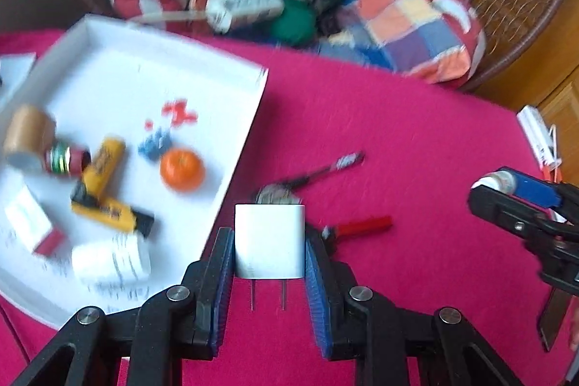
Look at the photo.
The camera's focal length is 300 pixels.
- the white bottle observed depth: 0.19 m
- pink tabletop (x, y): (392, 140)
